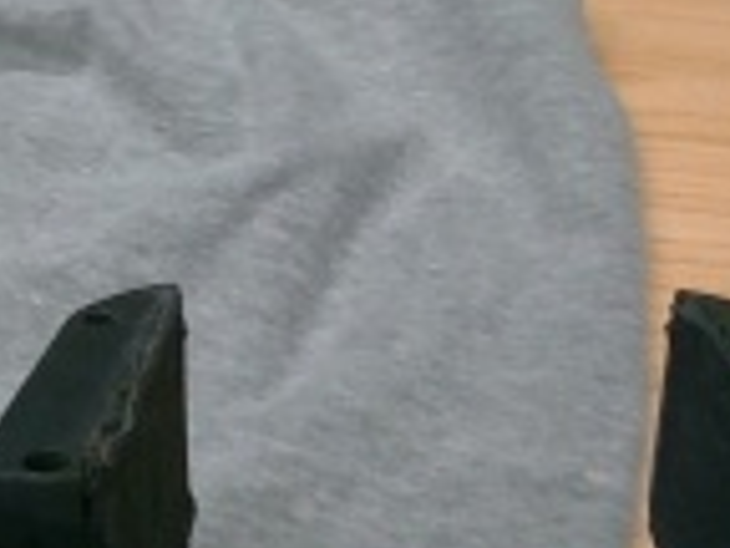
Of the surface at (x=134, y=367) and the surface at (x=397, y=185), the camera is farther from the surface at (x=397, y=185).
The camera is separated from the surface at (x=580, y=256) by 23 centimeters.
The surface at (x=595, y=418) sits 20 centimeters from the camera.
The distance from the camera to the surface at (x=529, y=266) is 23 centimeters.
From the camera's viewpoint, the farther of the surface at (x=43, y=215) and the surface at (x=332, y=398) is the surface at (x=43, y=215).
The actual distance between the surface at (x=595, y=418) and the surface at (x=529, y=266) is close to 4 centimeters.
